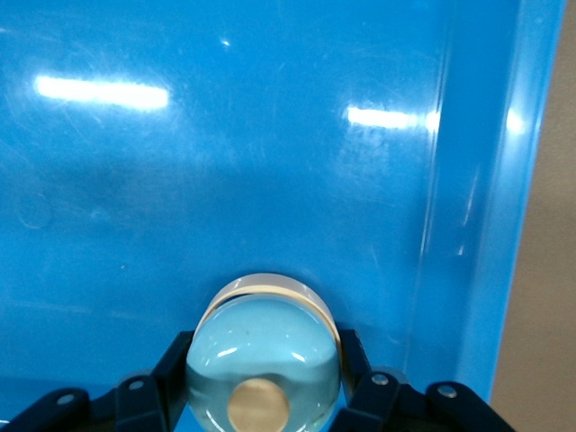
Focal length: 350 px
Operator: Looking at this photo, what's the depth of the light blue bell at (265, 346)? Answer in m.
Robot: 0.117
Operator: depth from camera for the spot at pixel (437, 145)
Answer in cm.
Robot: 14.2
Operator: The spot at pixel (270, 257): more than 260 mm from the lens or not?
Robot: No
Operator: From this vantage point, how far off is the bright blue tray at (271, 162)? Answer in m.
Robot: 0.147
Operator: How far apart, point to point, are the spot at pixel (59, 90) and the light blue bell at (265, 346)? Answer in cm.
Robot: 13.5
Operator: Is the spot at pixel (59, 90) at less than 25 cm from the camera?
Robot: Yes
